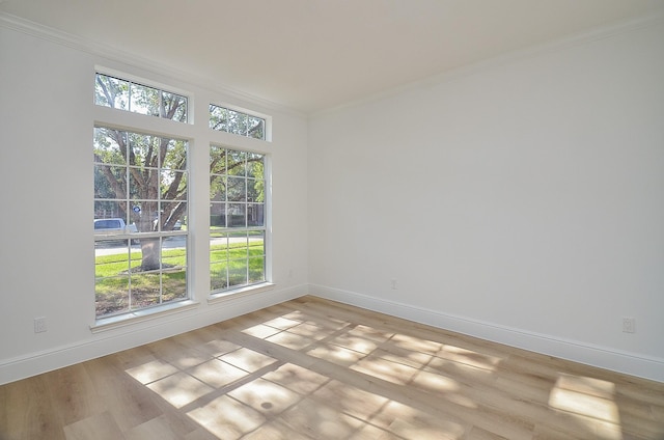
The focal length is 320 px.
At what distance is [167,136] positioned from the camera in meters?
3.39

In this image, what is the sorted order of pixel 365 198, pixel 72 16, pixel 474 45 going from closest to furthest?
pixel 72 16
pixel 474 45
pixel 365 198

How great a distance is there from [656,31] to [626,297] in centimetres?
210

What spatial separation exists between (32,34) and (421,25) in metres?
3.10

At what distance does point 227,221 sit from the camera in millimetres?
4012

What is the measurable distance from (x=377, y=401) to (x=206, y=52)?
328cm

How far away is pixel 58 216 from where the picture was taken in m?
2.68

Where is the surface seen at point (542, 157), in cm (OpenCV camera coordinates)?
(194, -58, 294)

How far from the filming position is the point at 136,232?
10.5 feet

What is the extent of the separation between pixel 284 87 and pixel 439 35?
6.07 ft

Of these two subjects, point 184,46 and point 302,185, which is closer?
point 184,46

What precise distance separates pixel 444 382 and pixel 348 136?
319 cm

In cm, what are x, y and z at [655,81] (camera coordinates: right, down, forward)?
(251, -107, 246)

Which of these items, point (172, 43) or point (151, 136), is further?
point (151, 136)

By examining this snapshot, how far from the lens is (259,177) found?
4402 millimetres

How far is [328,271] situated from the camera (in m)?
4.72

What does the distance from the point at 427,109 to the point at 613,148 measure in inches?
68.5

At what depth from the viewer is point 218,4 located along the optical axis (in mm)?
2283

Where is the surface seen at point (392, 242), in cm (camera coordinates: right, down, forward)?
(76, 28, 399)

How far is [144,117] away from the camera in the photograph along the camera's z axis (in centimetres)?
315

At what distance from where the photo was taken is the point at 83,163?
281 centimetres

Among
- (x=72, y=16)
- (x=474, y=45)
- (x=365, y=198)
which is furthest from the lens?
(x=365, y=198)
